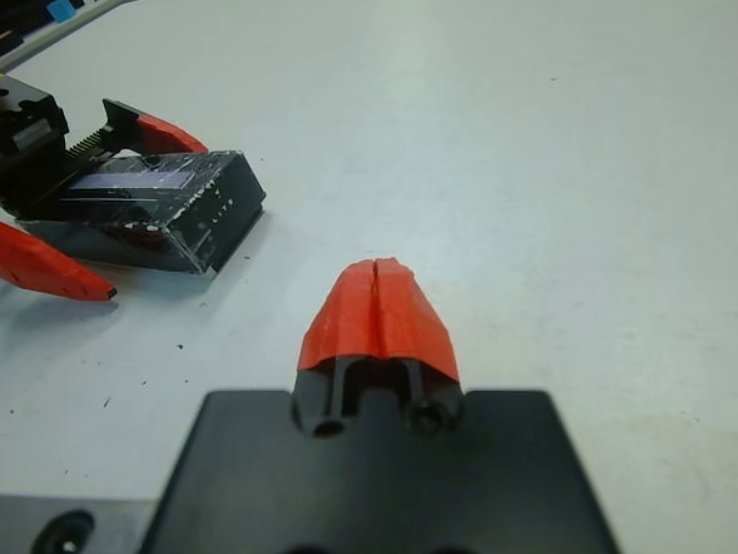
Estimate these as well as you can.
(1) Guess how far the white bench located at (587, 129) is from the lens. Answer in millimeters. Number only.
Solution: 182
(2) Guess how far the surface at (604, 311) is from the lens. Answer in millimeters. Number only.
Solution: 116
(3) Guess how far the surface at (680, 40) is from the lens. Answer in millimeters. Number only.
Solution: 217
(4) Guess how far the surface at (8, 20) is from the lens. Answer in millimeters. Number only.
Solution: 594
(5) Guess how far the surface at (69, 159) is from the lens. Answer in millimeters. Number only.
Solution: 198
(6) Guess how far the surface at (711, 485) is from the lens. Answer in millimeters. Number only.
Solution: 79
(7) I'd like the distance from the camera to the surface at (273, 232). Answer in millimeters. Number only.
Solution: 180
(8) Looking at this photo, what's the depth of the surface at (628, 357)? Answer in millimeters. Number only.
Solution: 104
